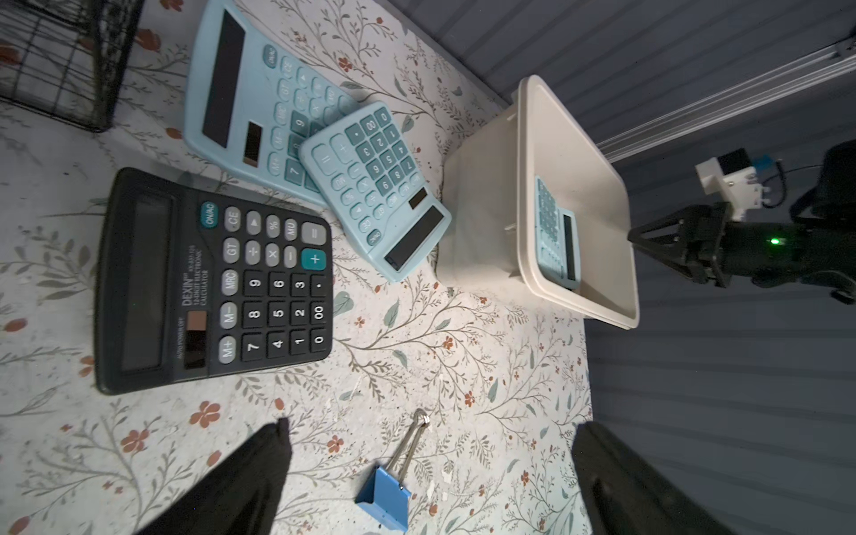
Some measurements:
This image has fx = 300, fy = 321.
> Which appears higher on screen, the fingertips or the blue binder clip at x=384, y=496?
the fingertips
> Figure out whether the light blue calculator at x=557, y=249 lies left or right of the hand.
right
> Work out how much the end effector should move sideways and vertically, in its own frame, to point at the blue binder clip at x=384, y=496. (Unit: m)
0.038 to the left; 0.204 down
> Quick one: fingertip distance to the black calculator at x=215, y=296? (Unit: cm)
18.2
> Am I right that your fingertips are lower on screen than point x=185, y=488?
no
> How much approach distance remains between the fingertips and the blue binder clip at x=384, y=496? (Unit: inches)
3.5
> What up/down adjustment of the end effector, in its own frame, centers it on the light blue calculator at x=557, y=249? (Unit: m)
0.073 down
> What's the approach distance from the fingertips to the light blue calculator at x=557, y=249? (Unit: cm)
30.4
